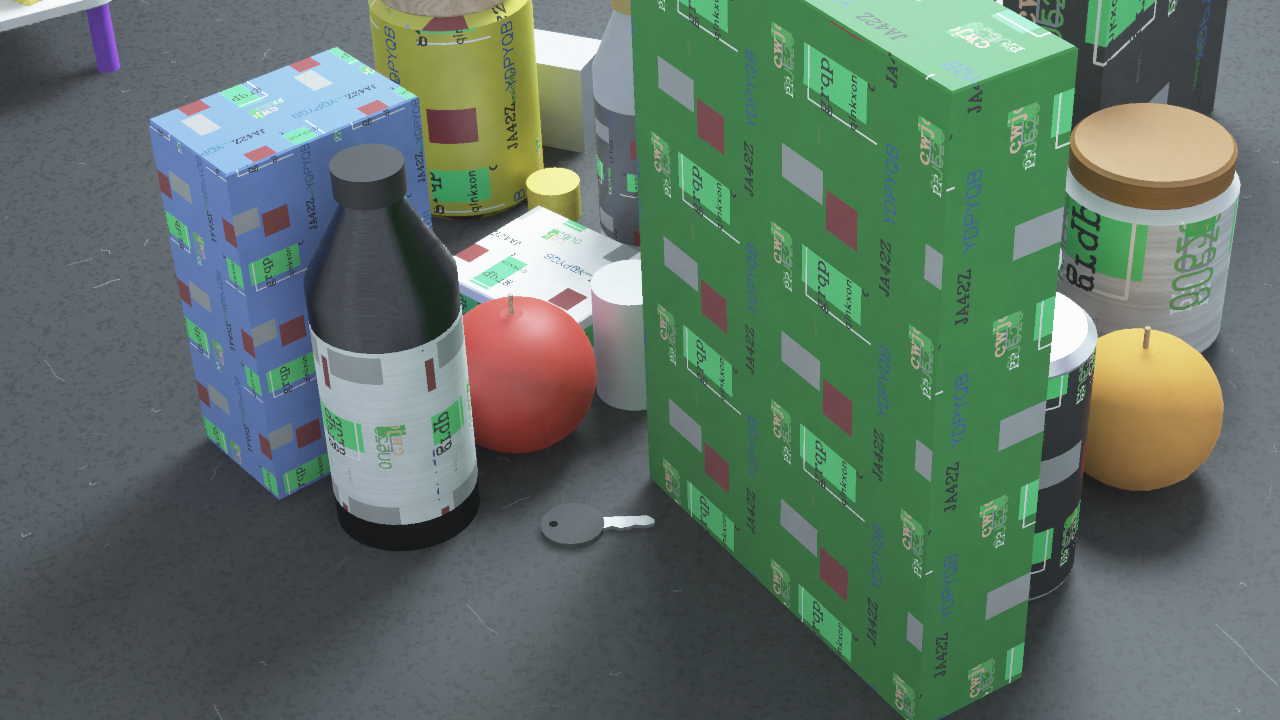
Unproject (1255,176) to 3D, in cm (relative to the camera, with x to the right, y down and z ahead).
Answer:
(32.9, -9.8, 118.6)

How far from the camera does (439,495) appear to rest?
94.8 cm

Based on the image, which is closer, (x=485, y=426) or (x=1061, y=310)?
(x=1061, y=310)

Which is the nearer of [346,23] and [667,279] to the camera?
[667,279]

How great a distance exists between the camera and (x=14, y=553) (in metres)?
0.967

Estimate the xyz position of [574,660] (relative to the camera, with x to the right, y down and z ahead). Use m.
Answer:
(-0.027, 0.122, 0.901)

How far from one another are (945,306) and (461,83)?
17.39 inches

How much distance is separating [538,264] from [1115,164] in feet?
0.923

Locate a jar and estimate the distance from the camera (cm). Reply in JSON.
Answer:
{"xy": [1150, 220], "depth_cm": 99.7}

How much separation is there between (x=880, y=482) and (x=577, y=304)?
0.277m

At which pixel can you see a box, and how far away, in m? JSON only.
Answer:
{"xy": [266, 242], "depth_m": 0.921}

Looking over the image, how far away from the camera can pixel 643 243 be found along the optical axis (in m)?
0.919

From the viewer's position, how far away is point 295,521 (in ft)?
3.210

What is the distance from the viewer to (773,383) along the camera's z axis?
864mm

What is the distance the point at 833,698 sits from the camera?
0.878m

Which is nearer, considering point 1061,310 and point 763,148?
point 763,148

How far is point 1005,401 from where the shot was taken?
0.790 meters

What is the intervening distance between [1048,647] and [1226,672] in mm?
70

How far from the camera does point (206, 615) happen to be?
3.052 ft
